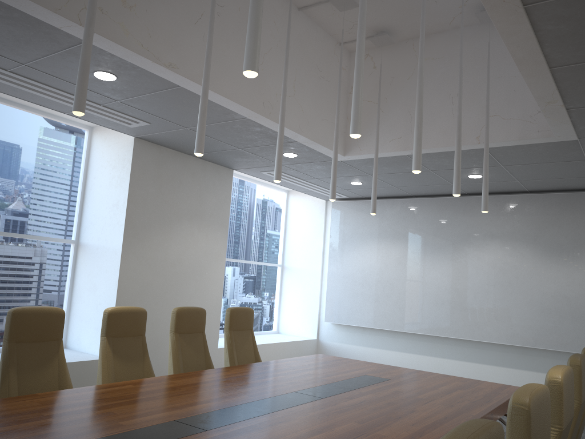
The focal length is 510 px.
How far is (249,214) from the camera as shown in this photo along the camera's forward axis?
407 inches

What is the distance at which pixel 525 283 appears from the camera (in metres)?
8.19

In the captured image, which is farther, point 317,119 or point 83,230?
point 83,230

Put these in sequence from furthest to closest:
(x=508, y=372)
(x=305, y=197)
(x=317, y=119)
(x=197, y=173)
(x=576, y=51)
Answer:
1. (x=305, y=197)
2. (x=508, y=372)
3. (x=197, y=173)
4. (x=317, y=119)
5. (x=576, y=51)

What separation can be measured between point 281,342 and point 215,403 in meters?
6.21

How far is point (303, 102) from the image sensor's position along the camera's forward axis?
6.16 metres

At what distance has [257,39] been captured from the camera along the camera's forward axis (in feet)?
7.40

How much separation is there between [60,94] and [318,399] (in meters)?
4.07

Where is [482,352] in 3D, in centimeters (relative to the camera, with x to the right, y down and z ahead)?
(323, 227, 861)

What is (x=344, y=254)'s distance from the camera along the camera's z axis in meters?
10.2

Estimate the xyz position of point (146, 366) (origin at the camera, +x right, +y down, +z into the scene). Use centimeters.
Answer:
(-131, 132, 456)

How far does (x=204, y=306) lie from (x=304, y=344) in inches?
118

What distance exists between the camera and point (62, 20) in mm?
3685

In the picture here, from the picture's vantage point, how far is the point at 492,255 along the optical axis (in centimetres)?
854

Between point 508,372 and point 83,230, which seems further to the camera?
point 508,372

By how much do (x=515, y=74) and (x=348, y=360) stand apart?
3.79 meters

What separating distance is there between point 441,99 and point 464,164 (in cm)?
113

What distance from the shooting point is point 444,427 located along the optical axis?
3171mm

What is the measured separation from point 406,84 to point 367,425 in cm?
473

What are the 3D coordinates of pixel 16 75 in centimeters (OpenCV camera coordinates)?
(-263, -137, 483)

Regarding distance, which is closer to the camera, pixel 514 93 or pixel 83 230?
pixel 514 93

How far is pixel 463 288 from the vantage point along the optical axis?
28.7 feet

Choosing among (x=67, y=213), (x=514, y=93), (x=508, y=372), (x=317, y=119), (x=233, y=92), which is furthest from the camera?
(x=508, y=372)
